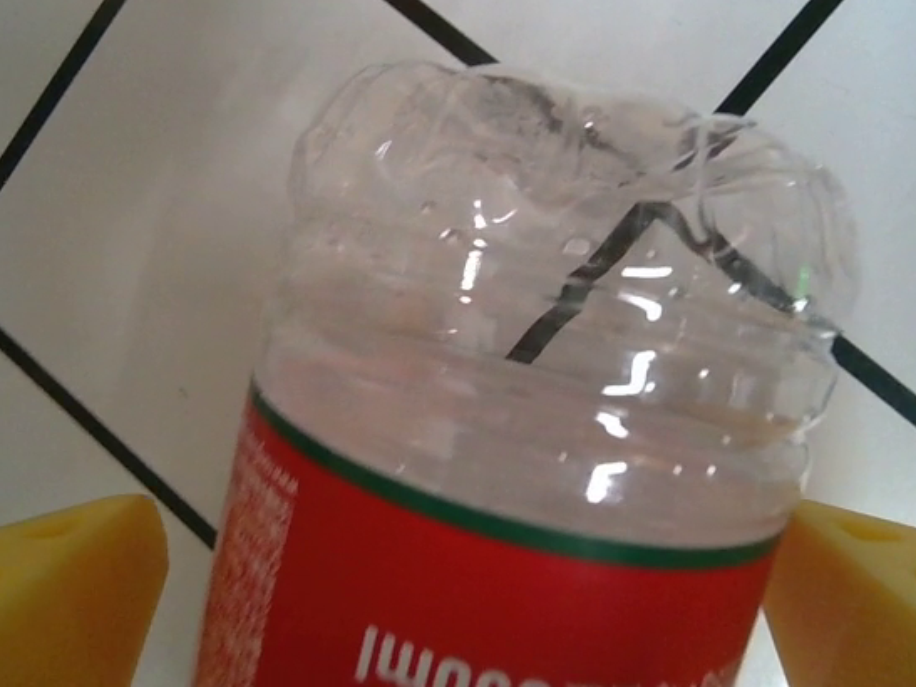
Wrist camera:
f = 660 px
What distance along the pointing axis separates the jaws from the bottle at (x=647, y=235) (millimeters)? Around 33 mm
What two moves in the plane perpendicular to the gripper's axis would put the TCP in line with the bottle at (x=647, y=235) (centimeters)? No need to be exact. Right: 3 cm / up: 3 cm
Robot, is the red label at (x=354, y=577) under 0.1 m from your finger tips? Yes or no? Yes
